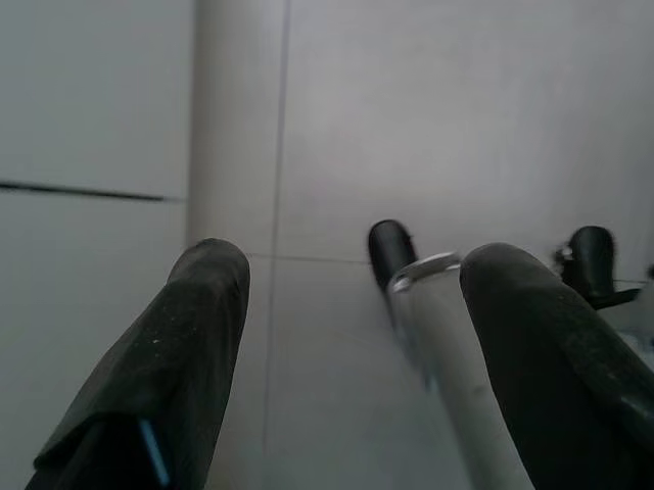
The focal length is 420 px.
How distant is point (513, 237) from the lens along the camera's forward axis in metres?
0.640

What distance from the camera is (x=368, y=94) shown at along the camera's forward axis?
0.624 meters

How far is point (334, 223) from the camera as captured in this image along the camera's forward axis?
65.4cm

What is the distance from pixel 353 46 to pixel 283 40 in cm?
10.4

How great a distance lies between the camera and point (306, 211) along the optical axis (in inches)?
25.66

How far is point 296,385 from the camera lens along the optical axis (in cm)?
67.7

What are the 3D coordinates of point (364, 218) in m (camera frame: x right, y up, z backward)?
(0.053, 0.041, -0.650)

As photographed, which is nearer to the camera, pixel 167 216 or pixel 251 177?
pixel 167 216

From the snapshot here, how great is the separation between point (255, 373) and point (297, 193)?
0.979 ft

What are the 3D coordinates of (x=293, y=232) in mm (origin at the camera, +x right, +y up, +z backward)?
(-57, 20, -658)

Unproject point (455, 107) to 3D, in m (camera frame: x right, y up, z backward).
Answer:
(0.186, 0.205, -0.621)

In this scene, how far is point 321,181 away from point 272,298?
20.2cm

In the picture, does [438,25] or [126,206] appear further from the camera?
[438,25]

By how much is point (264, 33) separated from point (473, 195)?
15.67 inches

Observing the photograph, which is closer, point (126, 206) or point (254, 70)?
point (126, 206)

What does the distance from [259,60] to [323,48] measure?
0.322 ft

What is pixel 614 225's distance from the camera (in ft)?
2.063

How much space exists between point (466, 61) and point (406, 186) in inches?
7.93

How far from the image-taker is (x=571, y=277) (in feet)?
2.080

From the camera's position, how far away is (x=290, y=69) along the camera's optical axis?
62.5cm

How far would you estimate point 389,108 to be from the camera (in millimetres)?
624
